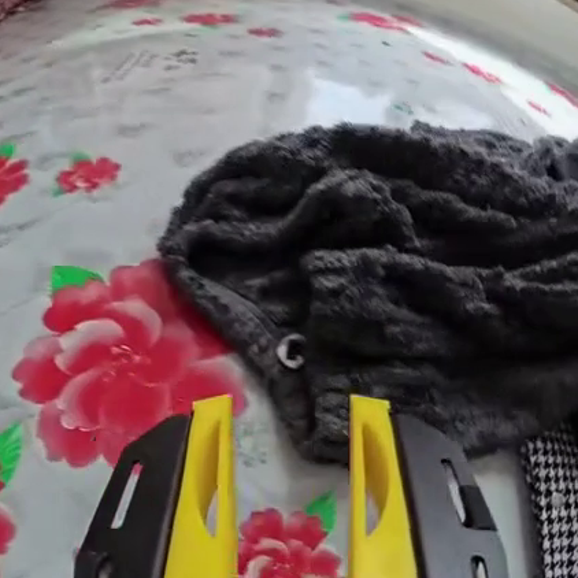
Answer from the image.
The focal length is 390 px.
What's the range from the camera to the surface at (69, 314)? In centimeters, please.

About 35.1 cm.

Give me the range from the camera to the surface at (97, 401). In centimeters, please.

Roughly 30.0 cm.

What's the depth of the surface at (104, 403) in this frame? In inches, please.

Roughly 11.8 in.

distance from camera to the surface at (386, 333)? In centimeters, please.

I'd say 30.5 cm.

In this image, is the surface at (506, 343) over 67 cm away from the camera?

no

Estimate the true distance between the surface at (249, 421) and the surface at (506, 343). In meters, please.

Roughly 0.242 m in a straight line.

